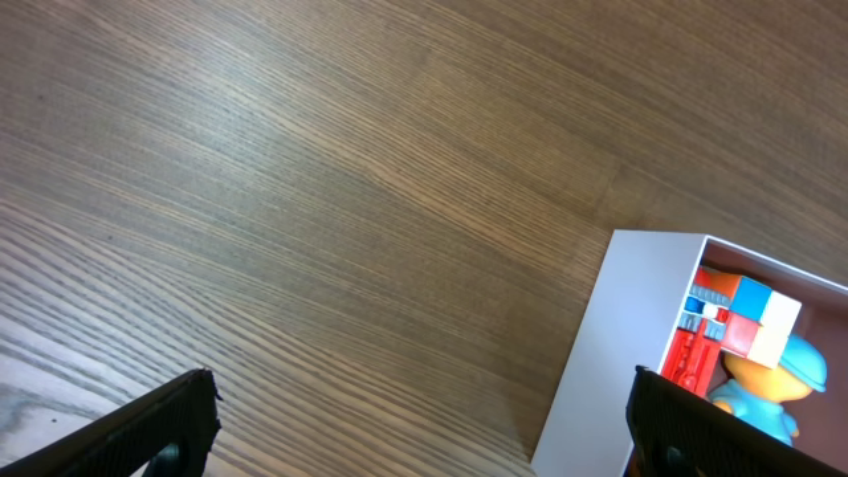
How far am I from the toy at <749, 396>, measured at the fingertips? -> 330mm
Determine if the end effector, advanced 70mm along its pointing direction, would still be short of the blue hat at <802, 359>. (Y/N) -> Y
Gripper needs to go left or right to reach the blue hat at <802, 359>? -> Right
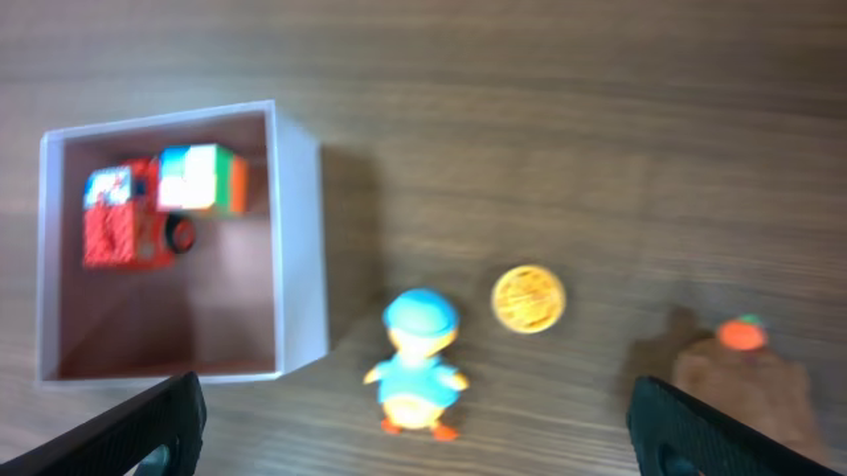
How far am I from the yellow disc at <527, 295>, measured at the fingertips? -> 249mm
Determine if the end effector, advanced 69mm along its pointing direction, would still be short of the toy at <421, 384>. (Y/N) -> Y
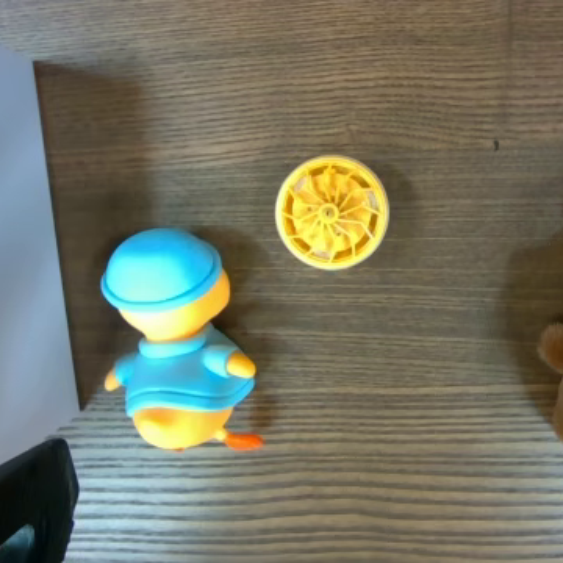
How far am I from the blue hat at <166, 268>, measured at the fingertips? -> 148mm
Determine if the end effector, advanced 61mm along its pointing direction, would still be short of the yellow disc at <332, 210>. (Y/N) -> Y
